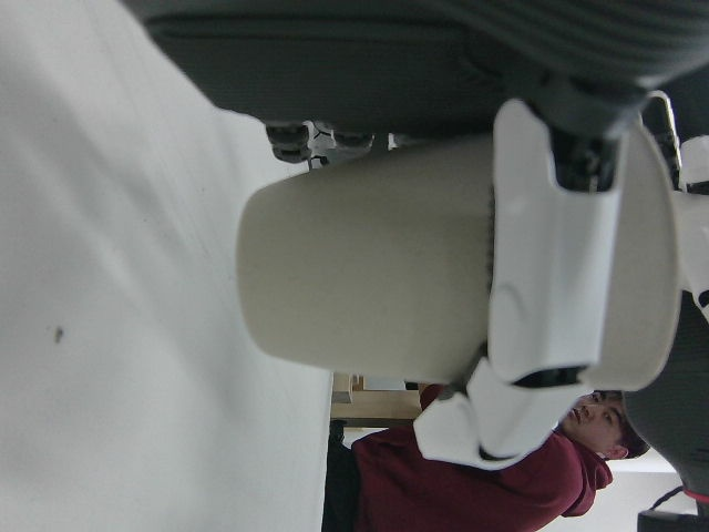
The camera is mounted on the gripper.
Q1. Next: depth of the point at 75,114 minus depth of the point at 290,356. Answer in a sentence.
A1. It's 10.4 cm deeper.

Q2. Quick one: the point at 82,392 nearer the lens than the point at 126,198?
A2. Yes

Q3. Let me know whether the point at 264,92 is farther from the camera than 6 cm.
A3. Yes

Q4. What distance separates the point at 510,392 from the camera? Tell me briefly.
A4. Looks like 9.1 cm.

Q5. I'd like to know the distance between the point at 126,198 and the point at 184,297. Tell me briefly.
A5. 9.8 cm or so.

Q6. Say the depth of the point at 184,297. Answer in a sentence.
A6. I'd estimate 35.7 cm.

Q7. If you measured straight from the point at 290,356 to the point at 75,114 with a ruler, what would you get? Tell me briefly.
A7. Estimated: 17.8 cm.

